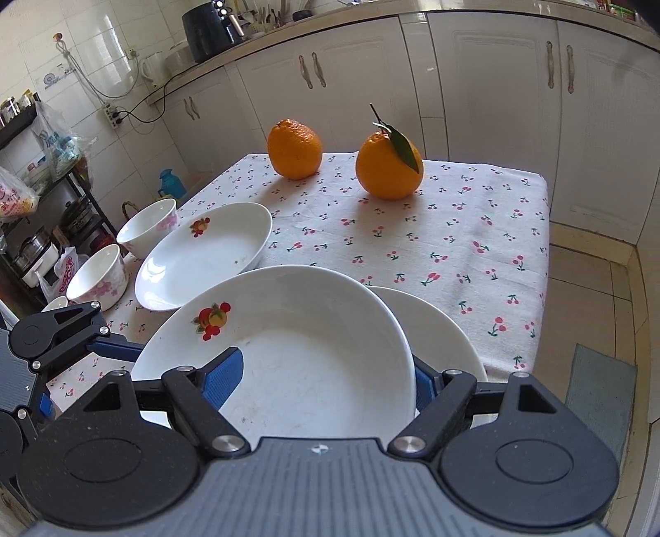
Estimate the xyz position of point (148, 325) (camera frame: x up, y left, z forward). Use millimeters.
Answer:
(-49, 203, 321)

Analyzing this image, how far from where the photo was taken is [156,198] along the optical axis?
69.39 inches

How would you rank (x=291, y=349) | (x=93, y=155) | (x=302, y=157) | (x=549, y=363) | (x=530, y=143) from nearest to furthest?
(x=291, y=349)
(x=302, y=157)
(x=549, y=363)
(x=530, y=143)
(x=93, y=155)

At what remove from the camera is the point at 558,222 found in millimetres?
821

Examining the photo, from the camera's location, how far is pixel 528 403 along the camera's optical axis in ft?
0.236

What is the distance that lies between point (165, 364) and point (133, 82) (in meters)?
2.044

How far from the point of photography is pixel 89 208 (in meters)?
1.278

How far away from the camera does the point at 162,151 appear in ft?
5.552

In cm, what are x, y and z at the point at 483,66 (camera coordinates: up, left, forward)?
(62.0, -46.7, 62.3)

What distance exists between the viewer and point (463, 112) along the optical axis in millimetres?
777

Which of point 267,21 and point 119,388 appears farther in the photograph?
point 267,21

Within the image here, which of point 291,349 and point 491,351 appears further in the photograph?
point 491,351

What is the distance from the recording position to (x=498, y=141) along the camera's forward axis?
77.5 centimetres

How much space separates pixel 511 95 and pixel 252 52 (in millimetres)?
964

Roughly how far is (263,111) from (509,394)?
1.423m

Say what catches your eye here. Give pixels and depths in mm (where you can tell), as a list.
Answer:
- cherry-print tablecloth (474, 248): 265 mm
- mat (598, 393)

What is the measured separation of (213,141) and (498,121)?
1441 mm

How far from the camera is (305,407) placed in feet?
0.478
